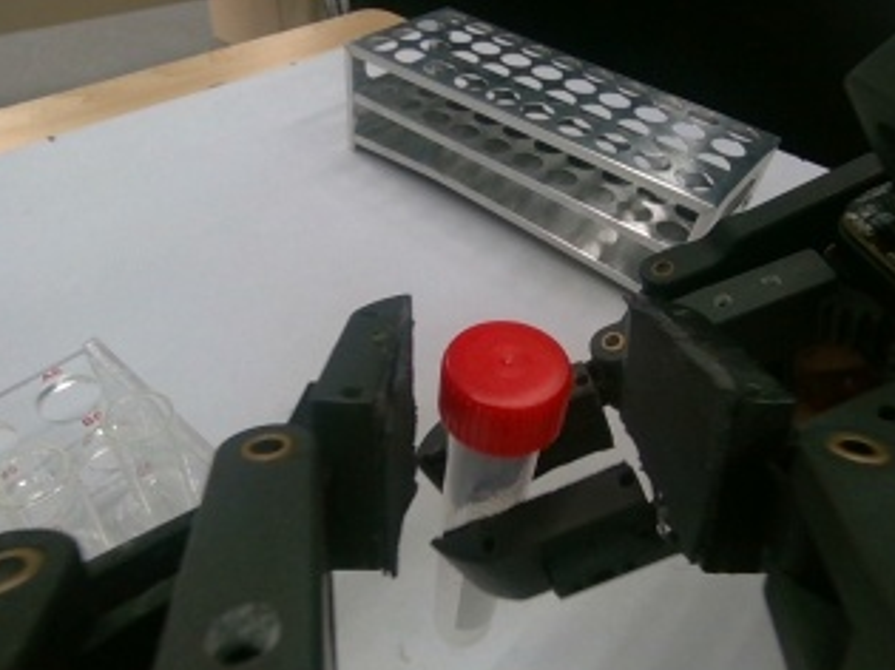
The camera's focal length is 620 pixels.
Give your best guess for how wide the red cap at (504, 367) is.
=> 2.1 centimetres
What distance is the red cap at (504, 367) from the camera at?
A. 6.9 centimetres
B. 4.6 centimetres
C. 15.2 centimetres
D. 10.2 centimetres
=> D.
